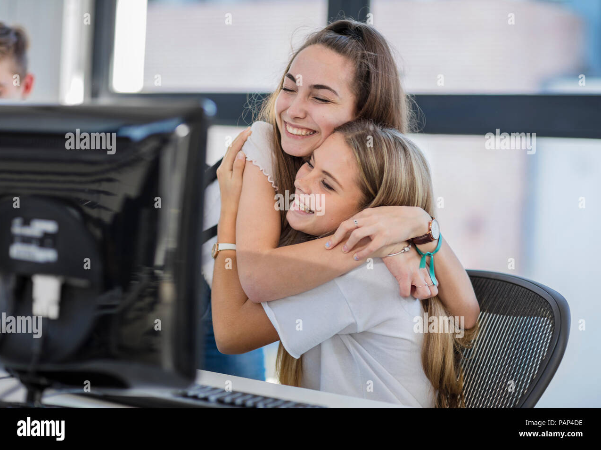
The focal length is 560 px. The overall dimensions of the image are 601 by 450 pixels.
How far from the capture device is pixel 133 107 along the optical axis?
29.0 inches

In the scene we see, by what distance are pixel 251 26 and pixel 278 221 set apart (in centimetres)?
188

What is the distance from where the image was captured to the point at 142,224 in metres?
0.71

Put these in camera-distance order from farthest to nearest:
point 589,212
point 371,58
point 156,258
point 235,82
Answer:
point 235,82 > point 589,212 > point 371,58 > point 156,258

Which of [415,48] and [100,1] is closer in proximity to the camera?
[415,48]

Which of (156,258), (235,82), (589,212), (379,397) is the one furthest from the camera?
(235,82)

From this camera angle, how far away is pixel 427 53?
252 centimetres

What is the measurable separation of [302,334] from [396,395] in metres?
0.25

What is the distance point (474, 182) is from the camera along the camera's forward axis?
2.44 meters

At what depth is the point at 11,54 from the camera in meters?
2.29

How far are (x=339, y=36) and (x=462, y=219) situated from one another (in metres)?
1.27

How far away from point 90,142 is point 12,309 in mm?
252

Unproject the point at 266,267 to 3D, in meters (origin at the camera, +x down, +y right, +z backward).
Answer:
(0.09, -0.07, -1.24)

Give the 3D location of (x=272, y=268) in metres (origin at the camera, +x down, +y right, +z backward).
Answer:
(0.09, -0.06, -1.22)

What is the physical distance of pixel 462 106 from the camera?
2.32 metres

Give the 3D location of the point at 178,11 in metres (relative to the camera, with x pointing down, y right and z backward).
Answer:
(-1.18, -0.68, -3.10)

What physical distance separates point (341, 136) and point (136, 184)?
0.70 m

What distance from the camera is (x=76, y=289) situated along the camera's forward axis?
720 mm

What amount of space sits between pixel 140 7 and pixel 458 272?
267 cm

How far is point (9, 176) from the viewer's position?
2.40 ft

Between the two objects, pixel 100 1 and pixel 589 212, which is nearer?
pixel 589 212

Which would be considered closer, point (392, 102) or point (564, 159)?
point (392, 102)
